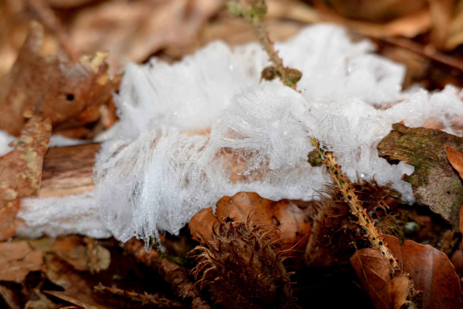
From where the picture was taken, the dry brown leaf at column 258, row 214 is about 8.2 cm away.
